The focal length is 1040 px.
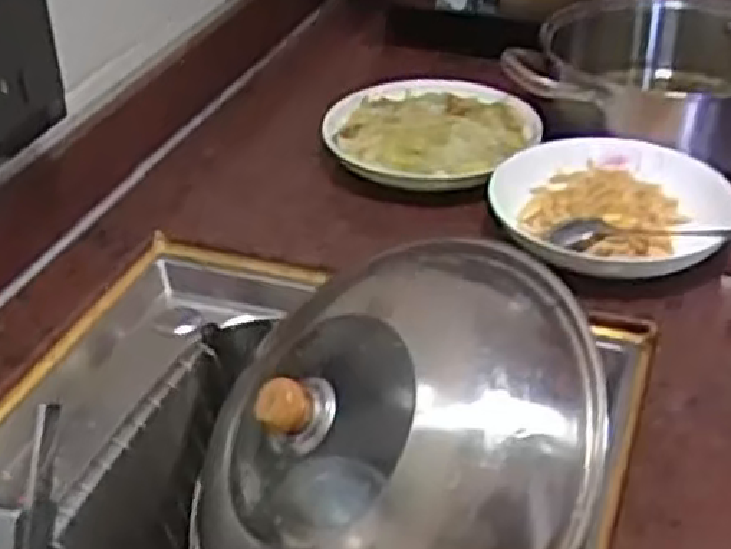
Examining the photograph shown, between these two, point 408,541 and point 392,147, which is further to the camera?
point 392,147

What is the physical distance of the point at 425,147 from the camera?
96.7 centimetres

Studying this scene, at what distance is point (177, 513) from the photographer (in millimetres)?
802

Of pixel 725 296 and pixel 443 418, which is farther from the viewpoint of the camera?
pixel 725 296

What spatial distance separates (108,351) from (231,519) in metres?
0.243

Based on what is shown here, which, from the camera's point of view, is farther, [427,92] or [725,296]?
[427,92]

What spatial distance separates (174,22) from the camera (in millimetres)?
1143

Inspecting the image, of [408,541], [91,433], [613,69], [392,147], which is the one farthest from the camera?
[613,69]

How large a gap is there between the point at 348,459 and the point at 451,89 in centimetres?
43.7

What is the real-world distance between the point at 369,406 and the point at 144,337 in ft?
0.862

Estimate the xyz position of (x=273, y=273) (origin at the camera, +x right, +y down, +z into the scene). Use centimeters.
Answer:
(-7.9, -0.1, 90.0)

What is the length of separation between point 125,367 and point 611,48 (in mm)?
577

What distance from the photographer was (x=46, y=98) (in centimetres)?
79.7

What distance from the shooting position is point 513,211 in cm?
90.5

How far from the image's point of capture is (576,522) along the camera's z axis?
0.604 meters

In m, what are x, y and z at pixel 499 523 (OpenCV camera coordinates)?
(0.084, 0.157, 0.655)

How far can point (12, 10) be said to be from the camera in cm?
75.2

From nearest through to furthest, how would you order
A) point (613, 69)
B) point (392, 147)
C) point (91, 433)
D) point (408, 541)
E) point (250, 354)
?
1. point (408, 541)
2. point (91, 433)
3. point (250, 354)
4. point (392, 147)
5. point (613, 69)

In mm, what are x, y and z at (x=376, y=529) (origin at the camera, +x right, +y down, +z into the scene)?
(7, 163, 664)

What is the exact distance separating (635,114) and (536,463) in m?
0.394

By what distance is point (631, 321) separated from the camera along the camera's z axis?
80.3 centimetres

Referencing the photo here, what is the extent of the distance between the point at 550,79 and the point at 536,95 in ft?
0.104

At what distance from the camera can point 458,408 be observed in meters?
0.713
